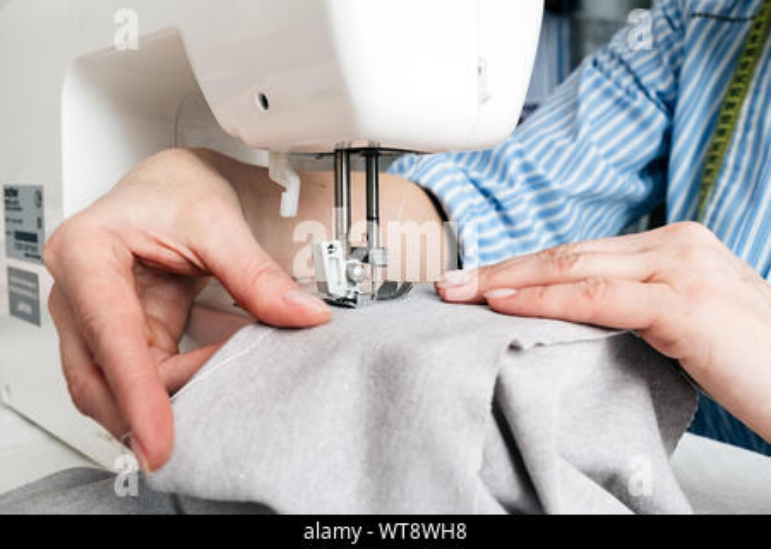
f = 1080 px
The presser foot measures 2.2 cm across.
Checking the label on sewing machine at (x=24, y=295) against the presser foot, the one with less depth is the presser foot.
Along its longest axis, the presser foot measures 3.4 cm.
The real-world distance between the label on sewing machine at (x=24, y=295) and the presser foot at (x=352, y=277) is approximately 17.8 cm.
